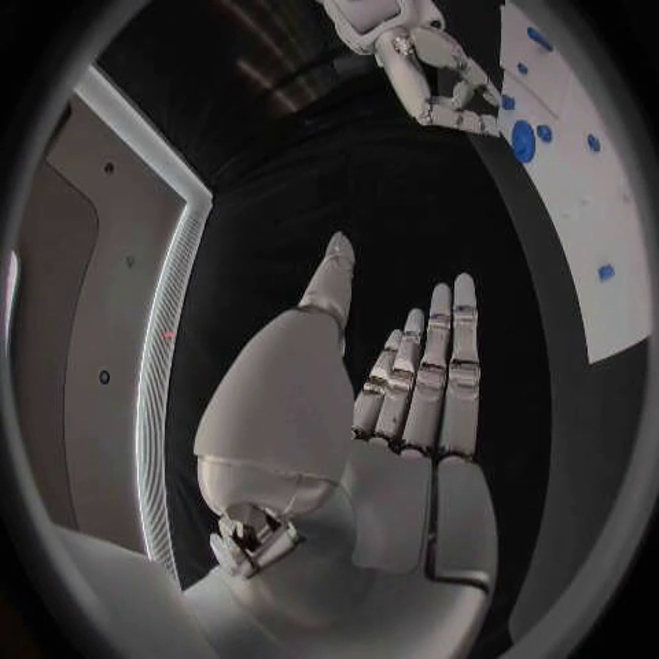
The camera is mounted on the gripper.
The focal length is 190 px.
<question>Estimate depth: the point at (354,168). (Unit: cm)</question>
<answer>87.3 cm</answer>
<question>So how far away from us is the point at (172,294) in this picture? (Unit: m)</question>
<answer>0.997 m</answer>
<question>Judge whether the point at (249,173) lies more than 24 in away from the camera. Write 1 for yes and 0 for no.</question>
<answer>1</answer>
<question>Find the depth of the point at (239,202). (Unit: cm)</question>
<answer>114.6 cm</answer>
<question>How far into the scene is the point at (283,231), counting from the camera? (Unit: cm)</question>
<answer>90.0 cm</answer>
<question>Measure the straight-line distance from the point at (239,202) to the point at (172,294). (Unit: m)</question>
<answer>0.710 m</answer>
